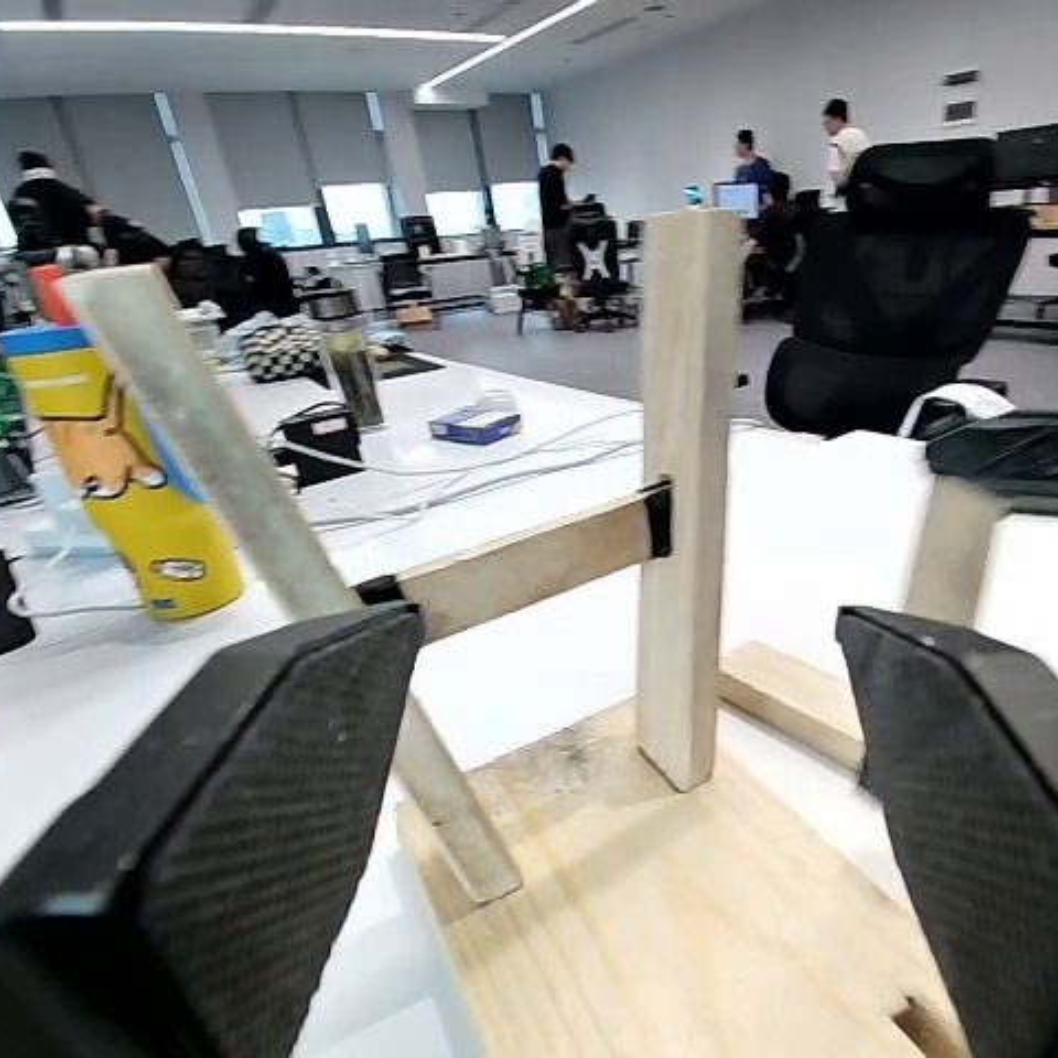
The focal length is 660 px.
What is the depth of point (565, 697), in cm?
37.3
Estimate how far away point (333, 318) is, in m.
0.878
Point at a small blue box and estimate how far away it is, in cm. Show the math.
Location: (483, 428)
Edge pixels: (430, 427), (519, 427)
Span in the image = 519 - 430 = 89 px
Physical span ≈ 12.0 cm
Distance from the camera = focal length * physical span / span in the image = 660 * 12.0 / 89 = 89.0 cm
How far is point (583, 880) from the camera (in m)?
0.244
